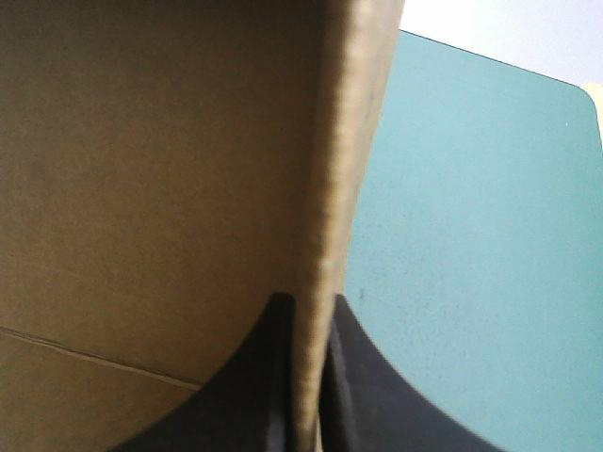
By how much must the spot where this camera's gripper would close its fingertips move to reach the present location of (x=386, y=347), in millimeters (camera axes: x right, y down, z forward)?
(78, 100, 305)

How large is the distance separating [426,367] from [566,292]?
0.191 m

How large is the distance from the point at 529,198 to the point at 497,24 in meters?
0.266

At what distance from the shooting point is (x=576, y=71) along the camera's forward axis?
0.649 metres

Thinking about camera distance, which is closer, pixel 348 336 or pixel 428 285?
pixel 348 336

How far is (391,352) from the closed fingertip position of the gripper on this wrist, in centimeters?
33.1

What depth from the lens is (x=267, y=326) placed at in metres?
0.098

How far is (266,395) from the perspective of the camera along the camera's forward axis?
0.242 feet

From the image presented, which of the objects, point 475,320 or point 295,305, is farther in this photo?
point 475,320

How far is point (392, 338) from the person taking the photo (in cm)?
43.2

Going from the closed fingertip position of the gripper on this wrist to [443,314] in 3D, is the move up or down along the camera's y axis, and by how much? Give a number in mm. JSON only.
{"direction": "down", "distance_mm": 76}

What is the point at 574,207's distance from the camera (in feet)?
1.803

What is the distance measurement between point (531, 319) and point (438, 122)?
0.238 metres

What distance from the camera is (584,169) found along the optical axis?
57.9 centimetres

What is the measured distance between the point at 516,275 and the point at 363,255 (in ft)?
0.561

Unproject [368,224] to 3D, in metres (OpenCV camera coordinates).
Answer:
(0.070, 0.021, 0.475)

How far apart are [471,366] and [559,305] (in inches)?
5.11

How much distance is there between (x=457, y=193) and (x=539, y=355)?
0.181 metres

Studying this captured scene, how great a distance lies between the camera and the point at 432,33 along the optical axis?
2.000 feet

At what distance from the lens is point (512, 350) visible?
18.02 inches

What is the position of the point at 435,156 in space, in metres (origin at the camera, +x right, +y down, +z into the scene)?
(0.154, -0.054, 0.532)

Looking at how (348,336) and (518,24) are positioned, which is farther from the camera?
(518,24)

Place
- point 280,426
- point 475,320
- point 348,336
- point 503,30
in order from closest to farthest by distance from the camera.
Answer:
1. point 280,426
2. point 348,336
3. point 475,320
4. point 503,30

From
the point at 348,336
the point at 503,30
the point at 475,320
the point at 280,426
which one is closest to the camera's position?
the point at 280,426

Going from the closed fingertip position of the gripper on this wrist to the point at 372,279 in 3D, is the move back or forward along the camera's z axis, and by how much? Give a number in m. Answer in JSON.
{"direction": "forward", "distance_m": 0.329}

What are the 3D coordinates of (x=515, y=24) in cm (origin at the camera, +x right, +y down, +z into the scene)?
(30.1, -25.2, 65.8)

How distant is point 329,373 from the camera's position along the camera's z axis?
8.5cm
